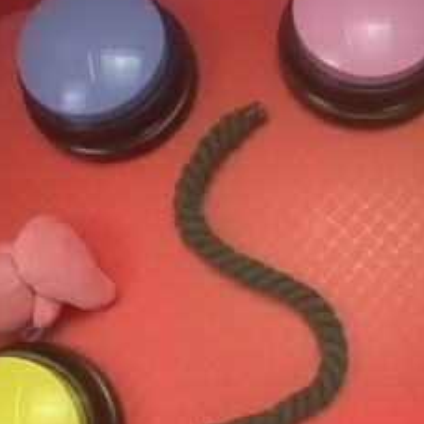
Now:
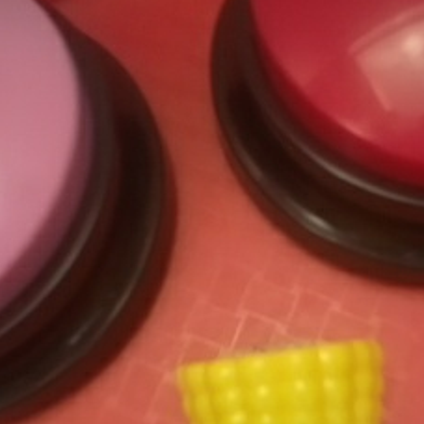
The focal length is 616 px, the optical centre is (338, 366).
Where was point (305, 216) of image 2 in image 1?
out of view
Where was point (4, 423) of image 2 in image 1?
[364, 130]
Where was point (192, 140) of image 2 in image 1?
out of view
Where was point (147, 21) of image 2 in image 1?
out of view
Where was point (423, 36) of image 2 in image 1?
out of view
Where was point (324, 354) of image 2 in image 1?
out of view
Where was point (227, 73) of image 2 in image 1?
out of view
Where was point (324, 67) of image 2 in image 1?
out of view
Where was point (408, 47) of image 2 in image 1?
out of view
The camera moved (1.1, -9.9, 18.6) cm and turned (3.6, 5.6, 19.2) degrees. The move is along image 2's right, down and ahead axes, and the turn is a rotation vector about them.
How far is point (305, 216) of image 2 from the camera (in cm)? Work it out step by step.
Same point in image 1: out of view, so can't triangulate
Depth ≈ 11.1 cm
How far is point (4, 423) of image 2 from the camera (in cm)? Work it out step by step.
Same point in image 1: (364, 130)
Lens distortion: too large to triangulate
Depth ≈ 11.3 cm
